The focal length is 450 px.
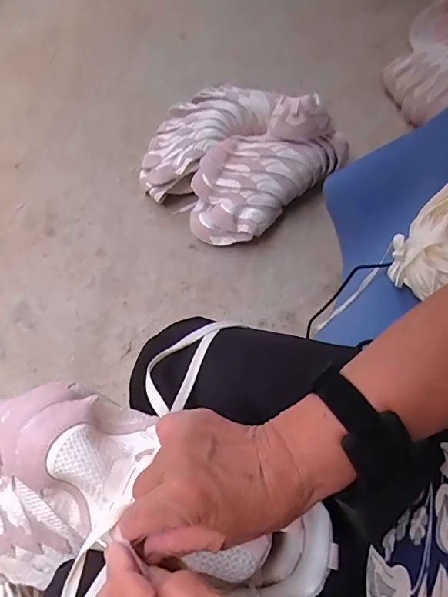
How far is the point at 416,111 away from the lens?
1.140 metres

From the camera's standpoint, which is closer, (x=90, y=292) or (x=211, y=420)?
(x=211, y=420)

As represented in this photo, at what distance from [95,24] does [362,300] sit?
1.178 meters

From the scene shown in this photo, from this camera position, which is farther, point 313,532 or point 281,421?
point 313,532

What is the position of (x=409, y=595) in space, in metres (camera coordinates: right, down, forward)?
(0.113, 0.181, 0.271)

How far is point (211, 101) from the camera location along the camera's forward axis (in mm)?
1058

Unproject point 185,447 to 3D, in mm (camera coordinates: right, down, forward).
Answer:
(-21, 83, 250)

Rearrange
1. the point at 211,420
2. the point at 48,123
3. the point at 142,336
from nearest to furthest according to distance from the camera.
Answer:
the point at 211,420 < the point at 142,336 < the point at 48,123

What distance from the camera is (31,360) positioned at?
87.0 cm

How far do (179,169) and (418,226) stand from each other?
0.548 m

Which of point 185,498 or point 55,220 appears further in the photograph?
point 55,220

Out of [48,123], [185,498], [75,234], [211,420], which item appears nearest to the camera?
[185,498]

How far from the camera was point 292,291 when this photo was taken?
3.088 ft

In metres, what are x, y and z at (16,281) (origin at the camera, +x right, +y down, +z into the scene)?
(-0.451, -0.036, 0.970)

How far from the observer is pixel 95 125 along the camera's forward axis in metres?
1.211

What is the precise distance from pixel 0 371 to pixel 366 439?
79.5 centimetres

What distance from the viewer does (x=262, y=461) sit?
25.4cm

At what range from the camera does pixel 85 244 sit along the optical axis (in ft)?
3.293

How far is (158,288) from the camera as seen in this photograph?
0.935 meters

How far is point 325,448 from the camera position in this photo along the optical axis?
250mm

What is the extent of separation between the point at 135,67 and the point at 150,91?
104 mm

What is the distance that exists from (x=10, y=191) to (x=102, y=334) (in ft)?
1.613

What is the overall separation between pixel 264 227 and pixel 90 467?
73.4 centimetres
